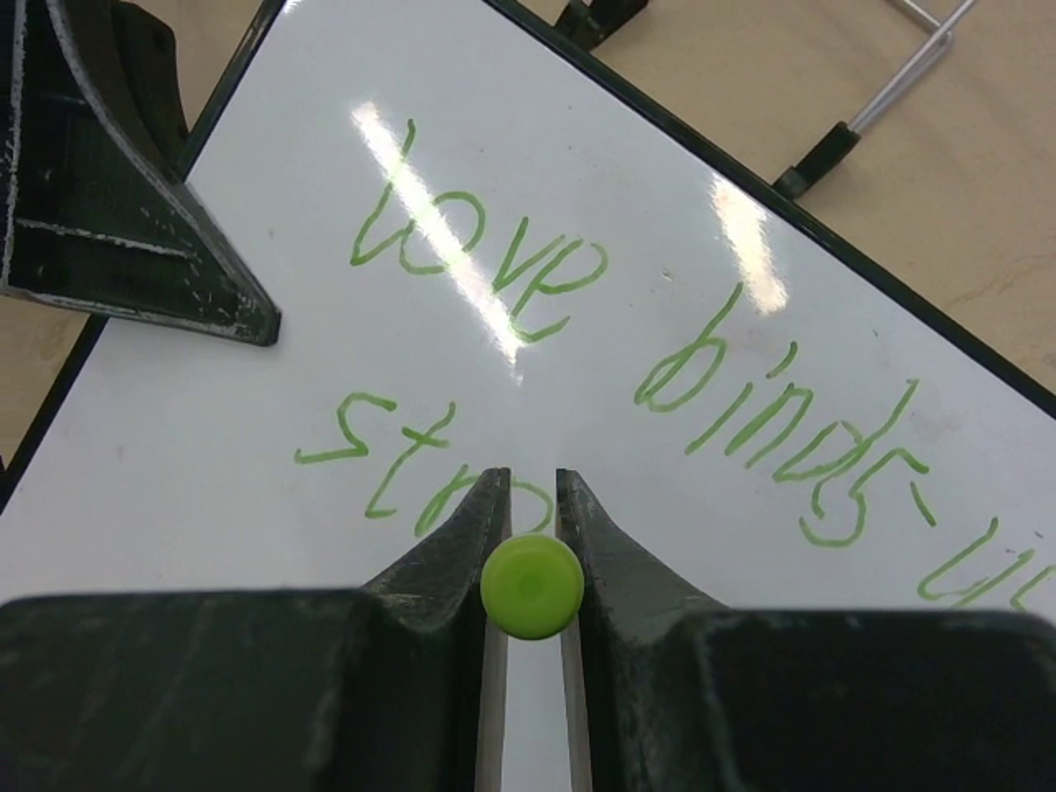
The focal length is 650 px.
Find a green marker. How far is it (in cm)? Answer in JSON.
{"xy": [533, 573], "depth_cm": 8.2}
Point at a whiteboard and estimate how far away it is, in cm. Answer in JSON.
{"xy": [518, 281], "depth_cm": 21.2}
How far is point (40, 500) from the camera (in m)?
0.240
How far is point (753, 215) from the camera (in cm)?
20.0
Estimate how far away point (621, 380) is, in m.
0.213
